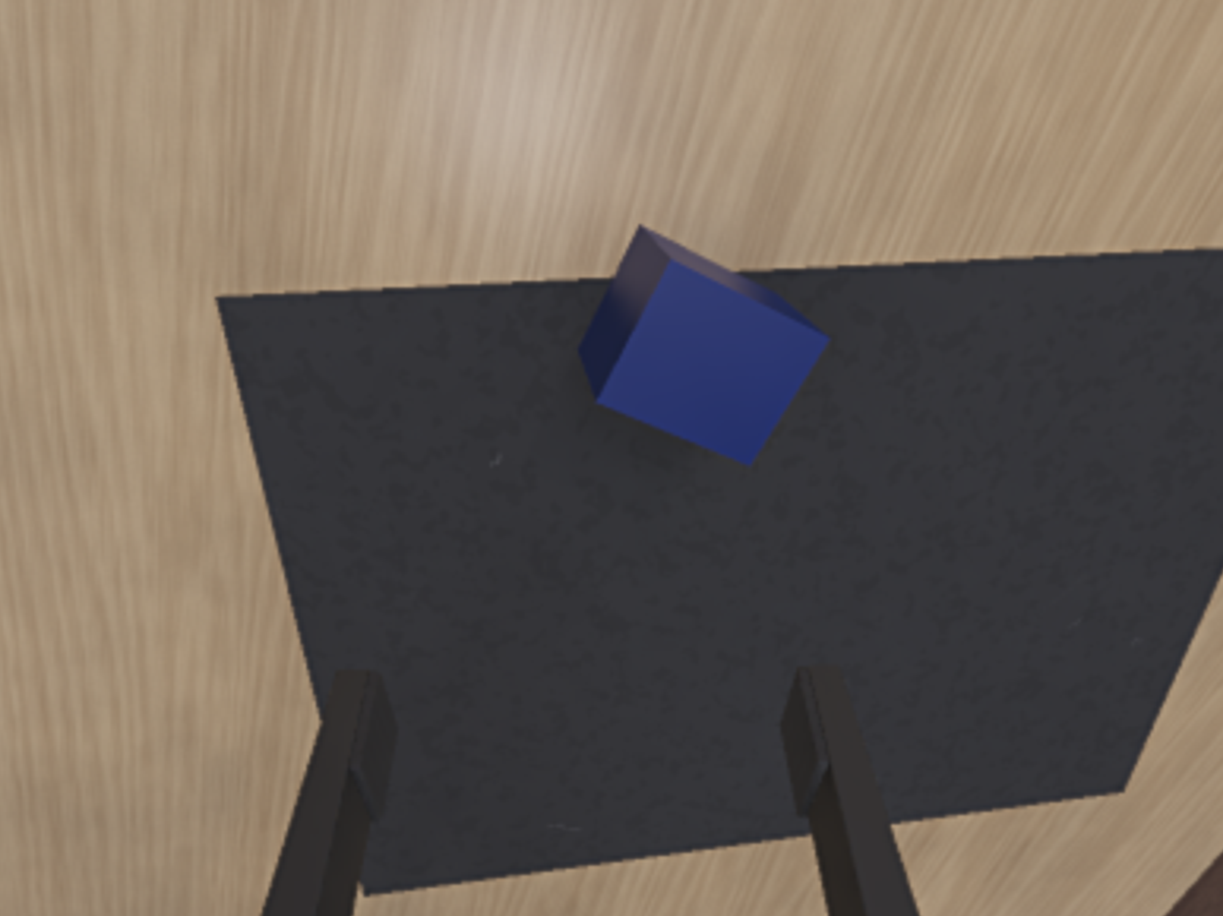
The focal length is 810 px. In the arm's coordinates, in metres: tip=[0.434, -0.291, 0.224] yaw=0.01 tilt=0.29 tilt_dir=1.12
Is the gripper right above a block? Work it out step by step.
Block: pixel (696, 349)
Where the gripper would land: (531, 391)
Offset right in the image: about 0.039 m
Offset up in the image: about 0.026 m
Image right, in the arm's axes = (cos(yaw), sin(yaw)) = (cos(0.01), sin(0.01)) = (1.000, 0.010)
Image up, in the arm's axes = (-sin(yaw), cos(yaw)) = (-0.010, 1.000)
Move = offset right * image right + offset up * image up = 0.039 * (1.000, 0.010) + 0.026 * (-0.010, 1.000) = (0.039, 0.026) m
Target = tip + move = (0.434, -0.291) + (0.039, 0.026) = (0.473, -0.265) m
Length of the move = sqrt(0.039^2 + 0.026^2) = 0.047 m
Lined up (within 0.02 m)? 0.047 >= 0.02, so no
